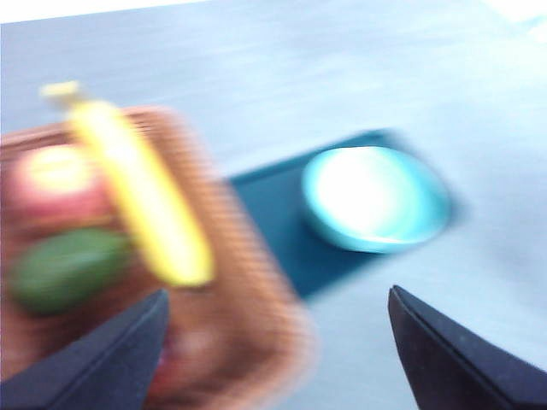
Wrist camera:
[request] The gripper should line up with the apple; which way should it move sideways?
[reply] left
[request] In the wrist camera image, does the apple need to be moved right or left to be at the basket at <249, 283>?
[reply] right
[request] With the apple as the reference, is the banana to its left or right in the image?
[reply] right
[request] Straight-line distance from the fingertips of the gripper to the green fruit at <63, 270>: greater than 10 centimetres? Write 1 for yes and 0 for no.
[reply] 1
